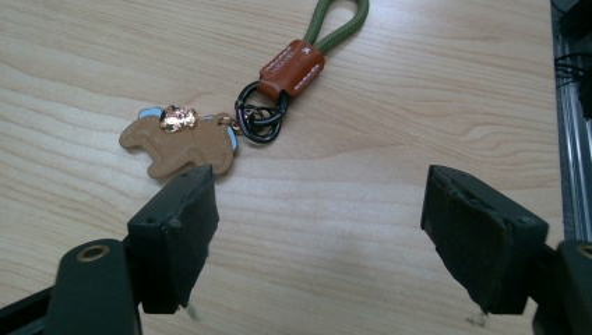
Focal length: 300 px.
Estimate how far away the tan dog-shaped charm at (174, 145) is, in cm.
14.7
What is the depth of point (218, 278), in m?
0.134
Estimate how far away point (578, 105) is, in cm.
99.0
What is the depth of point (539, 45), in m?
0.197
